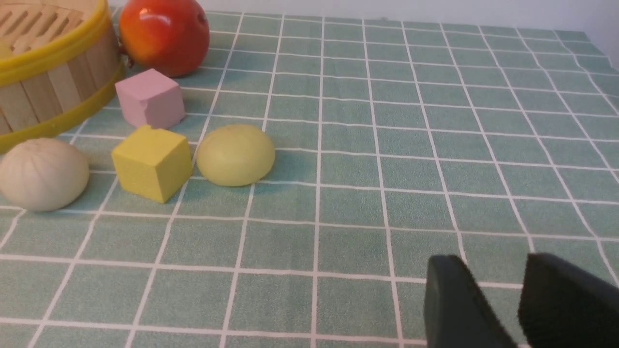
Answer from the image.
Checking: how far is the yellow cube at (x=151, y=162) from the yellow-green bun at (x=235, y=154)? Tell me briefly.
My estimate is 5.4 centimetres.
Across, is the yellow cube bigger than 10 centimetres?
no
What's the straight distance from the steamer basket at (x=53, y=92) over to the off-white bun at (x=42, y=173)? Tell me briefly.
Just about 9.5 centimetres.
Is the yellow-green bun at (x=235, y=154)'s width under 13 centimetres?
yes
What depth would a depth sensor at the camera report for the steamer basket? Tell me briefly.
33.7 centimetres, roughly.
